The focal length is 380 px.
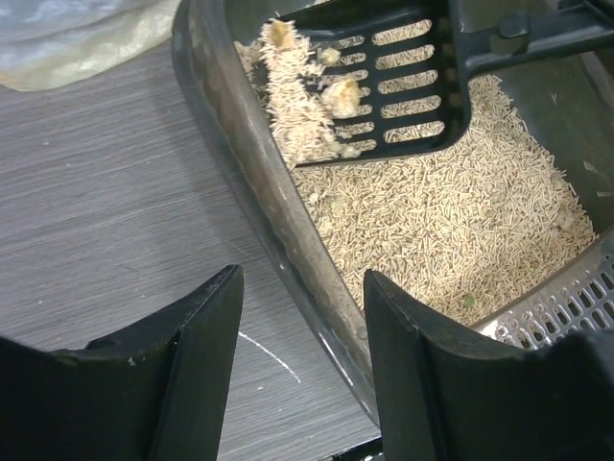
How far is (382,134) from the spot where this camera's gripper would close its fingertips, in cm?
11.8

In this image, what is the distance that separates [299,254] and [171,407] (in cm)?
14.8

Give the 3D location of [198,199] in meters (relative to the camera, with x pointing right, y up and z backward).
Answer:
(-0.083, 0.025, -0.286)

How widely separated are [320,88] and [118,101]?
0.162 m

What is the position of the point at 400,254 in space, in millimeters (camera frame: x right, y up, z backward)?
(71, -16, -285)

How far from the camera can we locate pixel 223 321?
109 millimetres

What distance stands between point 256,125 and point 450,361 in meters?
0.163

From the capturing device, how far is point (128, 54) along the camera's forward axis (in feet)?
0.924

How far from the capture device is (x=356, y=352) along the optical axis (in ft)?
0.718

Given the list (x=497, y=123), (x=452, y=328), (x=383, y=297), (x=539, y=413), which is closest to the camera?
(x=539, y=413)

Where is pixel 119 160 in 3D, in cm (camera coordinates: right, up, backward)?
(-14.2, 5.4, -28.1)

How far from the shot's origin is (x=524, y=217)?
0.982 feet

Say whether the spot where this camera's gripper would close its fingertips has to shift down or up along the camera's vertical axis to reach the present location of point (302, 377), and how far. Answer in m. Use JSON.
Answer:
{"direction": "down", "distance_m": 0.095}

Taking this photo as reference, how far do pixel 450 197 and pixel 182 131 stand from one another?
0.697 ft

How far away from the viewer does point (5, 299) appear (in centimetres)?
26.6

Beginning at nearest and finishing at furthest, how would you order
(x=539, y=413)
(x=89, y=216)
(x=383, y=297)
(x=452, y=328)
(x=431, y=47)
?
(x=539, y=413), (x=452, y=328), (x=383, y=297), (x=431, y=47), (x=89, y=216)

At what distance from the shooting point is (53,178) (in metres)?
0.274

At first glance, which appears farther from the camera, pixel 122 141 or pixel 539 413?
pixel 122 141

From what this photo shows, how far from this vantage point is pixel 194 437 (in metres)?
0.084

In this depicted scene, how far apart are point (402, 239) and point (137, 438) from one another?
0.249m

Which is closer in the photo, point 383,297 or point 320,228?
point 383,297

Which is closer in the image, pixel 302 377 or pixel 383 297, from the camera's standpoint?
pixel 383 297

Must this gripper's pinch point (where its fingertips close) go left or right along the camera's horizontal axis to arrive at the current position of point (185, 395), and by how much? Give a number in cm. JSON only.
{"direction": "left", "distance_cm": 2.3}

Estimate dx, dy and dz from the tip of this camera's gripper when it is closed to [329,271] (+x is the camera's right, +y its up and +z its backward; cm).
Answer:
(1.5, -0.4, -5.8)

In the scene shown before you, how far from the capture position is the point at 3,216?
10.59 inches

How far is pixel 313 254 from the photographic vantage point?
0.207 m

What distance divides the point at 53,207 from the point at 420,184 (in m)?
0.275
